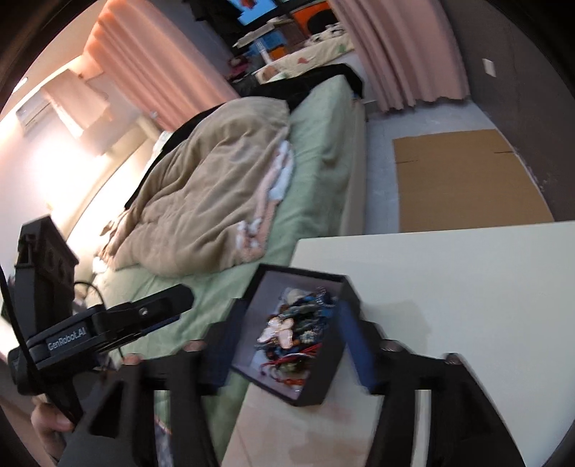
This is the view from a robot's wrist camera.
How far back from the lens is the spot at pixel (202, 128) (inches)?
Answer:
Around 22.2 in.
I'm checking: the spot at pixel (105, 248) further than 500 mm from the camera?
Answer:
Yes.
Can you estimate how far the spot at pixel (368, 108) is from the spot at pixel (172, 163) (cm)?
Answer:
approx 132.6 cm
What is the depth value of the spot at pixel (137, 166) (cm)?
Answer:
That's 169.2 cm.
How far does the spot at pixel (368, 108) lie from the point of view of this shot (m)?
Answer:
1.264 m or so.
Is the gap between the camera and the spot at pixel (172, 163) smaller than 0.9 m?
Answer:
Yes.
